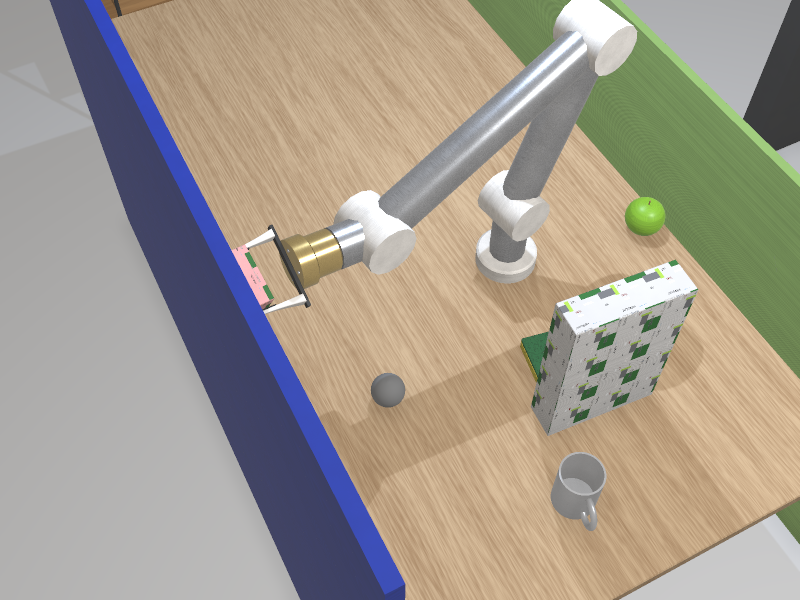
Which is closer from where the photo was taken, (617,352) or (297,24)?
(617,352)

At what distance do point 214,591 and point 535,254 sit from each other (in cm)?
101.7

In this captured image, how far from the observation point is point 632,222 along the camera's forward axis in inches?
68.14

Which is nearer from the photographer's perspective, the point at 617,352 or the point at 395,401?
the point at 617,352

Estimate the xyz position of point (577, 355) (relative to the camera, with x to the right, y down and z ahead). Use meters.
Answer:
(0.251, 0.079, 1.331)

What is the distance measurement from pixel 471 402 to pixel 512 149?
23.24 inches

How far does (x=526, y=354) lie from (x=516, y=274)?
16.1cm

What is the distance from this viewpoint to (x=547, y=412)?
58.58 inches

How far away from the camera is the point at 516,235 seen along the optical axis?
1.586 metres

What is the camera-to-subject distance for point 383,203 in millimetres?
1345

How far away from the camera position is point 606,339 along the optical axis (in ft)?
4.361

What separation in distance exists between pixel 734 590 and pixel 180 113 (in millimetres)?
1560

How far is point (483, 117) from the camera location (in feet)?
4.450

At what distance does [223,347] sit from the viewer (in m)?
1.346

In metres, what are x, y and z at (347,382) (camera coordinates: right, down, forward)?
(-0.088, 0.139, 1.581)

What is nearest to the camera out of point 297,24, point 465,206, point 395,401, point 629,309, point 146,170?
point 629,309

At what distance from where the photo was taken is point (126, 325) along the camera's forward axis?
95.64 inches
